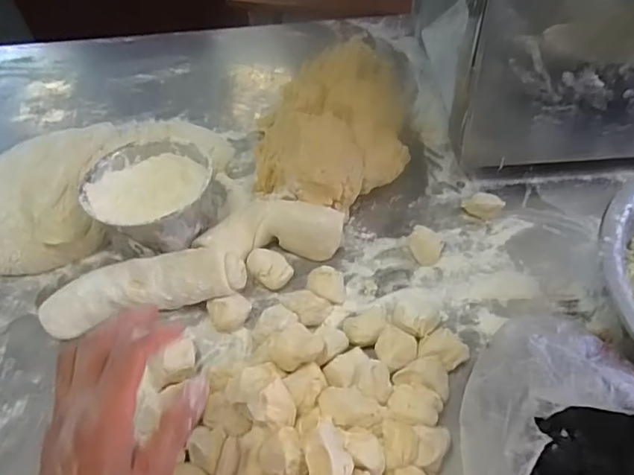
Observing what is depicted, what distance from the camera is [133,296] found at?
0.547m

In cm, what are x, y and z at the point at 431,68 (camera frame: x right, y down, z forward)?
(19.2, -28.4, 84.4)

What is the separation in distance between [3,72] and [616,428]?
1.156m

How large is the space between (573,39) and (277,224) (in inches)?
15.29

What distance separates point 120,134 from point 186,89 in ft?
0.692

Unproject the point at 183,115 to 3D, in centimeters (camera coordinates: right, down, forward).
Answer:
(-22.8, -21.0, 86.0)

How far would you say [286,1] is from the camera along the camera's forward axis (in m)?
1.642

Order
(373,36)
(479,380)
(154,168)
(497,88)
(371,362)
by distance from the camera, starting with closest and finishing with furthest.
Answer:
(479,380) → (371,362) → (497,88) → (154,168) → (373,36)

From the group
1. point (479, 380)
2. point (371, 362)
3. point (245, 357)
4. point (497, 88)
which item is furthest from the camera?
point (497, 88)

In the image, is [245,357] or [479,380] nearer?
[479,380]

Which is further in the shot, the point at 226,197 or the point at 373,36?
the point at 373,36

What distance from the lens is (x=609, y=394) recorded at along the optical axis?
336 mm

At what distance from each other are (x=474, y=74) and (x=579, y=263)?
0.251m

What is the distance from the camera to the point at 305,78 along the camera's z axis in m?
0.683

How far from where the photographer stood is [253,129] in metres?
0.821

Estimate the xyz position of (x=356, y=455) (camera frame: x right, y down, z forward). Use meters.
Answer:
(0.032, 0.175, 0.403)

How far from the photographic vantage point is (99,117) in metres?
0.875

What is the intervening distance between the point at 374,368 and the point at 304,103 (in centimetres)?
36.8

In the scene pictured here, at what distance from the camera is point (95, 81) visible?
3.098 feet

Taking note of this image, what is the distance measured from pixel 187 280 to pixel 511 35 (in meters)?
0.436

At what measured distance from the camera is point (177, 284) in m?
0.552

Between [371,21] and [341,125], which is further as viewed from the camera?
[371,21]

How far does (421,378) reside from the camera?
484mm
